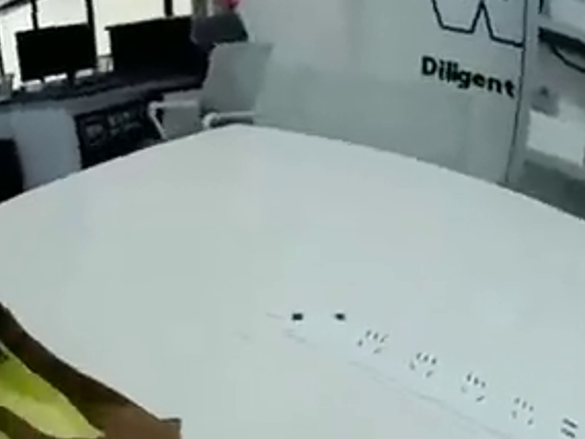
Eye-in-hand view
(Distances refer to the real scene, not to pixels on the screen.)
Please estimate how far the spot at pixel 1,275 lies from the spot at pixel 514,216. around 70.3cm
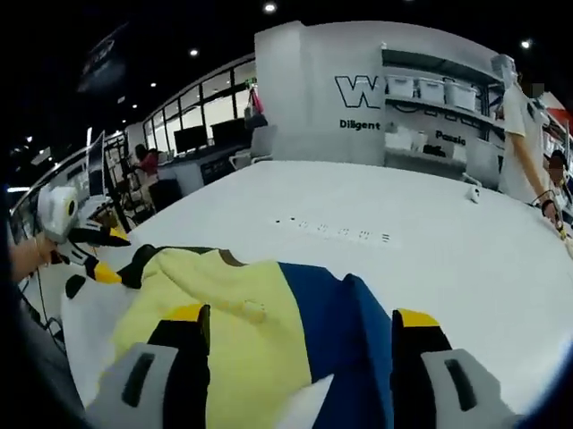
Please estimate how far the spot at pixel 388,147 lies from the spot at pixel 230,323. around 189.0cm
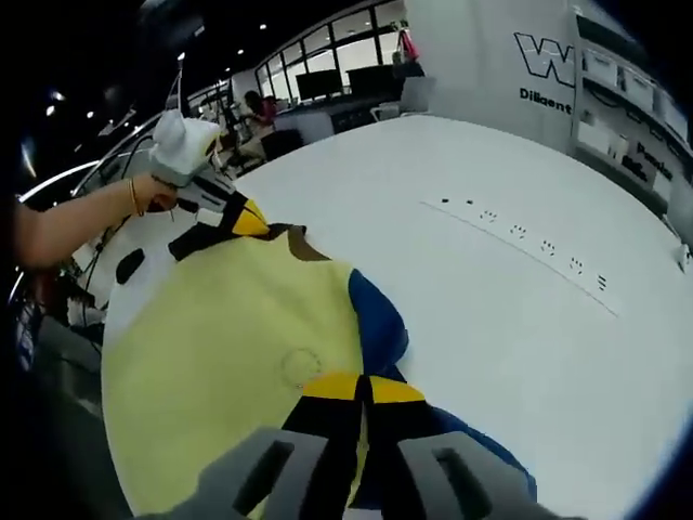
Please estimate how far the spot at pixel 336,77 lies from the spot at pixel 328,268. around 299.8cm
